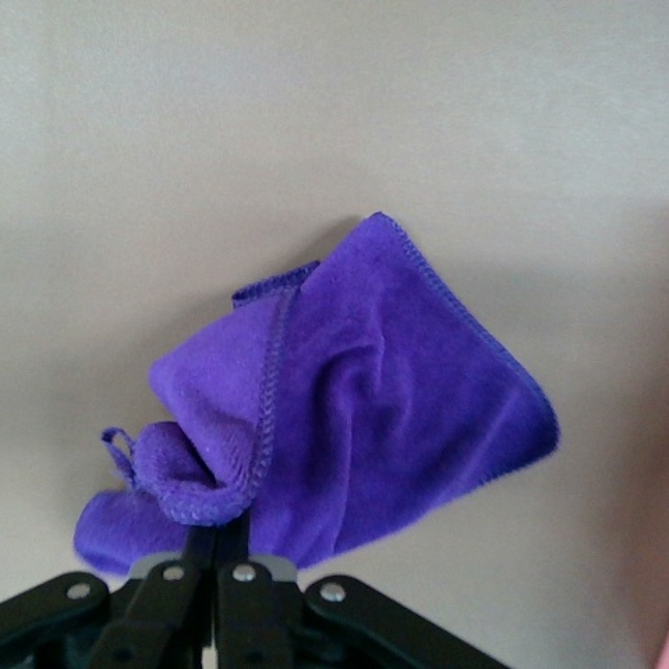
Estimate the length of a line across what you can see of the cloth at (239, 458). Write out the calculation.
Real size ≈ 20.9 cm
Edge pixels: (77, 550), (478, 324)
Apparent size = √((478 − 77)² + (550 − 324)²) = 460 px
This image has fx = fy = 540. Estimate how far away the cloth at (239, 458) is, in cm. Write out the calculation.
Depth = focal length × real size / apparent size = 540 × 20.9 / 460 = 24.5 cm
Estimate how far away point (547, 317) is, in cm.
26.8
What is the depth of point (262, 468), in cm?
15.3
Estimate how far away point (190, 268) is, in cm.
26.0
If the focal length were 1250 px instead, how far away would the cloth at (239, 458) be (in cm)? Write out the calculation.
Depth = focal length × real size / apparent size = 1250 × 20.9 / 460 = 56.8 cm
